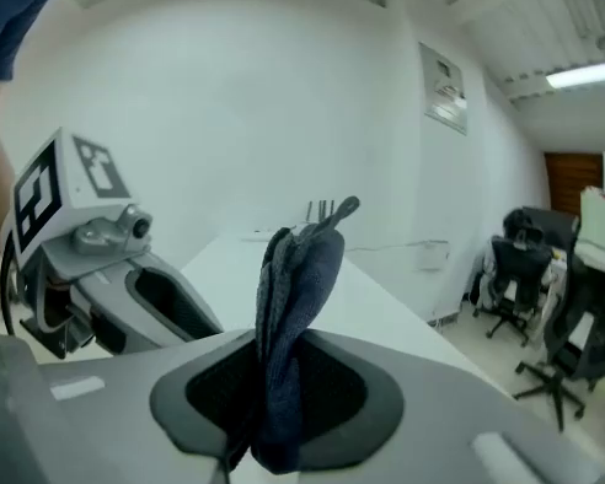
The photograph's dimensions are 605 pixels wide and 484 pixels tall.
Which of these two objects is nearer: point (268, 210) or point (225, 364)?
point (225, 364)

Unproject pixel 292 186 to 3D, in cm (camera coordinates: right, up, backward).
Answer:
(-5.7, 32.0, -103.3)

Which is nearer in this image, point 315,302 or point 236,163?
point 315,302

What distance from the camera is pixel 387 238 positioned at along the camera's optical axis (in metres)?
1.088

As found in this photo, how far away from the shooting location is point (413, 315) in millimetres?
391

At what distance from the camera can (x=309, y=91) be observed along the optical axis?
911 mm

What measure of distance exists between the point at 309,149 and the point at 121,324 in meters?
1.107

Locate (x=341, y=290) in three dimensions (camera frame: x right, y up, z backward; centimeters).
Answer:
(10.7, -13.3, -50.1)

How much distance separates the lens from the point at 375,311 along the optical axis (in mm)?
409

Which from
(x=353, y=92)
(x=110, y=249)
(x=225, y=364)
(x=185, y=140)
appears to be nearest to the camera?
(x=225, y=364)

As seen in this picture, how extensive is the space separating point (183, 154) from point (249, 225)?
0.548 m

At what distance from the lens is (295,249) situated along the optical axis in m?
0.104

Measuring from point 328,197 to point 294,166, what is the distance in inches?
10.76

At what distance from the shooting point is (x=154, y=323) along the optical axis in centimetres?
8.5

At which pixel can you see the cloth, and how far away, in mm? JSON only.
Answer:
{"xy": [296, 288], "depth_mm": 96}

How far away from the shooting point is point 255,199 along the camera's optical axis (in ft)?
3.284

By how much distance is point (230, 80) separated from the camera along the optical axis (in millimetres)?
791

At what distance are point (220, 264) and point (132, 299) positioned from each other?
1.804 ft
